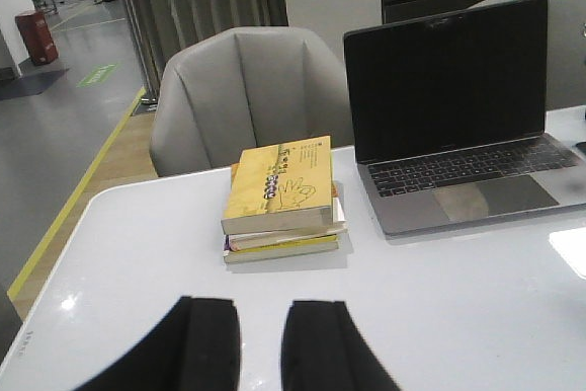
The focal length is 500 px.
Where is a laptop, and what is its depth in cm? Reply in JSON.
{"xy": [454, 150], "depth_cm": 79.8}
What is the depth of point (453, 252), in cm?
60.4
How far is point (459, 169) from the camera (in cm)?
74.7
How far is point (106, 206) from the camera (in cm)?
87.5
